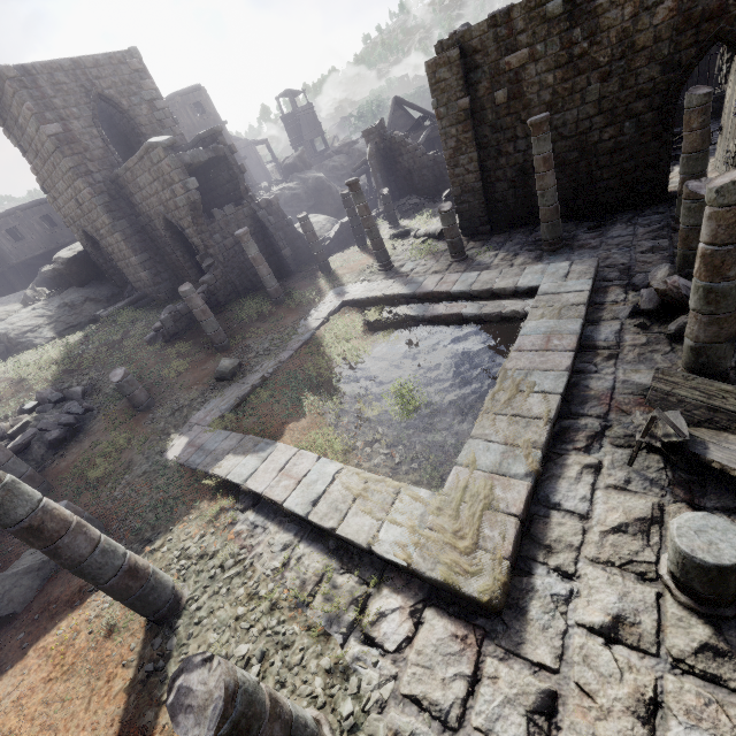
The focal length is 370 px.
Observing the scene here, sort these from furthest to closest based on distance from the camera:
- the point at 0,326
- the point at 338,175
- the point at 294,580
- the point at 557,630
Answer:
the point at 338,175 → the point at 0,326 → the point at 294,580 → the point at 557,630

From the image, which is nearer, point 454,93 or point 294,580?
point 294,580

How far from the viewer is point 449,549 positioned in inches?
202

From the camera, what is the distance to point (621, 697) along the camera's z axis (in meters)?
3.71

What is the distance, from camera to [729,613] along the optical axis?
12.5ft

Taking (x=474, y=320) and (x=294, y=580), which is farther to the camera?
(x=474, y=320)

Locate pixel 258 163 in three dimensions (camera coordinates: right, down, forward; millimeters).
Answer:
(-14092, -26192, 47219)

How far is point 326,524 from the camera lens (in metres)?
6.19

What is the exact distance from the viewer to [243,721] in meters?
3.15

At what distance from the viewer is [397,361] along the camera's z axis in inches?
423

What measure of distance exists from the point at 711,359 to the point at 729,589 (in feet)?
11.3

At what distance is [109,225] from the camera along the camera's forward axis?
1769 centimetres

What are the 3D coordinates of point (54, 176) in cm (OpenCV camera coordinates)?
(-1514, -925, 1778)

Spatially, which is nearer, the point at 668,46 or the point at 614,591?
the point at 614,591

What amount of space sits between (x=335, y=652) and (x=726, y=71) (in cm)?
2589

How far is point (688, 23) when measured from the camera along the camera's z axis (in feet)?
32.6

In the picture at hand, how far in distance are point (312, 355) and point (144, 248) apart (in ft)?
42.1

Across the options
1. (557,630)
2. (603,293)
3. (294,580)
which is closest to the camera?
(557,630)

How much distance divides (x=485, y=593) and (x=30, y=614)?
27.6 ft

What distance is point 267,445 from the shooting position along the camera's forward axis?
28.2 ft

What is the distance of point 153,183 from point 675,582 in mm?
19801

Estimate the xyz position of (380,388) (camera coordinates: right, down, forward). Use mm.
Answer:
(327, 545, 9961)

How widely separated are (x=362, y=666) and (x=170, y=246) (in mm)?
19028
